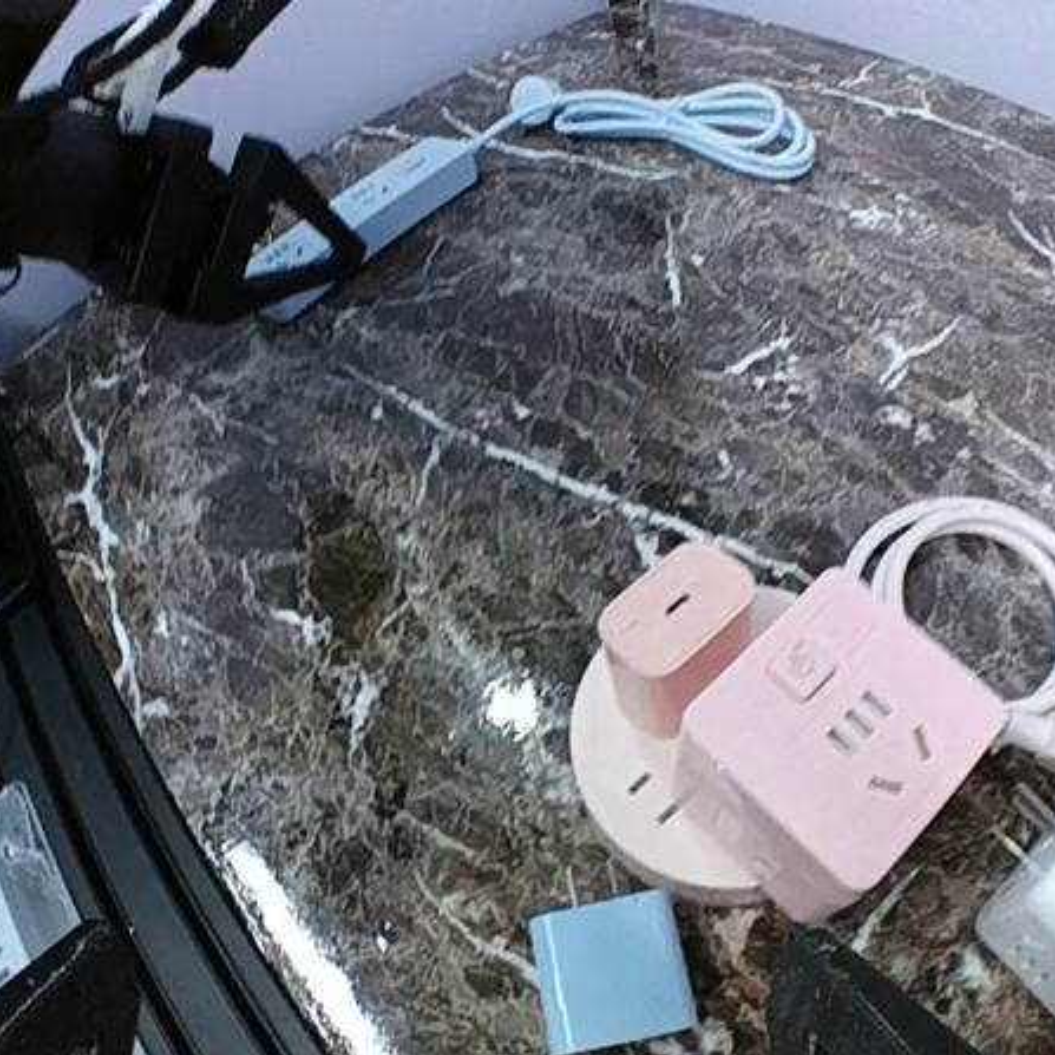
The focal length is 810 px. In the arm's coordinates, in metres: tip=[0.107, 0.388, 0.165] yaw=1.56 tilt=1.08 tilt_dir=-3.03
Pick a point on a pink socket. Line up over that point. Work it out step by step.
Pink socket: pixel (676, 626)
Where the gripper would land: (564, 1026)
Offset right in the image ≈ 0.040 m
Offset up in the image ≈ 0.094 m
Image right, in the arm's axes = (cos(yaw), sin(yaw)) = (cos(1.56), sin(1.56)) = (0.011, 1.000)
Image up, in the arm's axes = (-sin(yaw), cos(yaw)) = (-1.000, 0.011)
Move = offset right * image right + offset up * image up = 0.040 * (0.011, 1.000) + 0.094 * (-1.000, 0.011) = (-0.094, 0.041) m
Goal = tip + move = (0.107, 0.388) + (-0.094, 0.041) = (0.013, 0.429) m
Length of the move = sqrt((-0.094)^2 + 0.041^2) = 0.103 m
Lined up before moving (within 0.02 m)? 0.103 >= 0.02, so no
